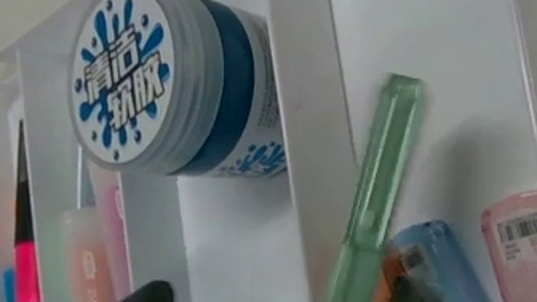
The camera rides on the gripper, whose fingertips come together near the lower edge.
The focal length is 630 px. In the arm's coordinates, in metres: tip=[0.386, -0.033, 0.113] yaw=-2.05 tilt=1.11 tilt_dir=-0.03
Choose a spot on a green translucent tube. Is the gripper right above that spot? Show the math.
Green translucent tube: at (400, 109)
Spot straight below the gripper: (359, 286)
Gap right in the image ~ 0.013 m
Gap up in the image ~ 0.047 m
Image right, in the arm's axes = (cos(yaw), sin(yaw)) = (cos(-2.05), sin(-2.05)) = (-0.461, -0.887)
Image up, in the arm's axes = (-sin(yaw), cos(yaw)) = (0.887, -0.461)
Move = gap right * image right + gap up * image up = 0.013 * (-0.461, -0.887) + 0.047 * (0.887, -0.461) = (0.036, -0.033) m
Goal = tip + move = (0.386, -0.033) + (0.036, -0.033) = (0.422, -0.066) m
Distance to move = sqrt(0.036**2 + (-0.033)**2) = 0.049 m
Lined up (within 0.02 m)? 0.049 >= 0.02, so no
